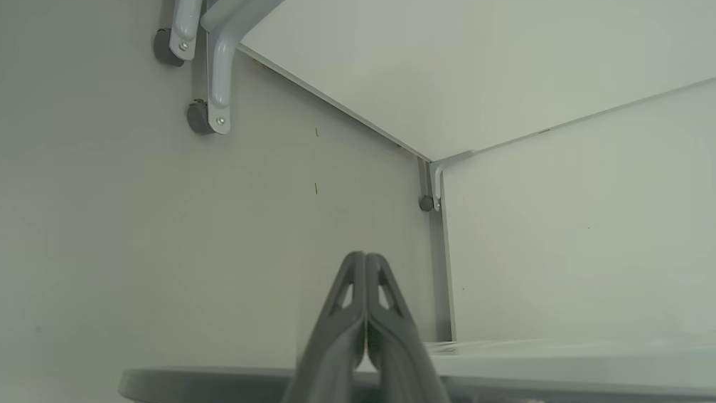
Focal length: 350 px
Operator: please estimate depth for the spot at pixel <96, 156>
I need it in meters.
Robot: I'd estimate 0.448 meters.
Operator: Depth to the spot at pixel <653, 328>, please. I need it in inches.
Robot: 26.4 inches from the camera.
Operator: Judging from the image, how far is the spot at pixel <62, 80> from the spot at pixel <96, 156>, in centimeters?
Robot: Just about 9.8 centimeters.
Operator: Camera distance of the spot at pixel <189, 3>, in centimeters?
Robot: Maybe 59.3 centimeters.
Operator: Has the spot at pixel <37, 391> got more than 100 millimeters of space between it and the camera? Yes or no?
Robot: yes
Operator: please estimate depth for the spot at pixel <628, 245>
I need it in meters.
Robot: Depth: 0.751 meters.
